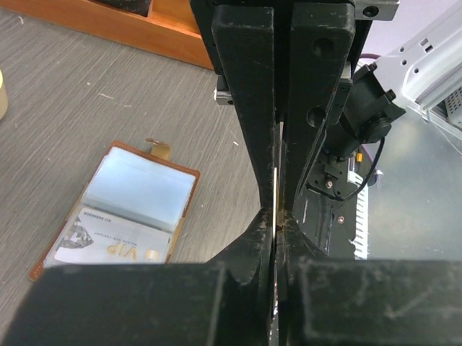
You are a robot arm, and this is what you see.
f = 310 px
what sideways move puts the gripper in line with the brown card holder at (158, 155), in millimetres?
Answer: Maybe 136 mm to the left.
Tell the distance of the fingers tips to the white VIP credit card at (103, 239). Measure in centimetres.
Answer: The fingertips are 22 cm from the white VIP credit card at (103, 239).
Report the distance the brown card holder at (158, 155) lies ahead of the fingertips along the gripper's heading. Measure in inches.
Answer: Still 7 in.
